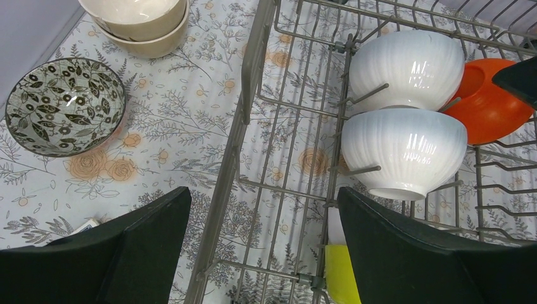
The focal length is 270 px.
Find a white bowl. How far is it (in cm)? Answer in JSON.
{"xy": [409, 140], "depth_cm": 23.3}
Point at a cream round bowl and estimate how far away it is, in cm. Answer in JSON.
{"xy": [135, 26], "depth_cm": 29.0}
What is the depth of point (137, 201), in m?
0.321
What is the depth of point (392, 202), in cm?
35.6
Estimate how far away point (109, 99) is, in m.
0.335
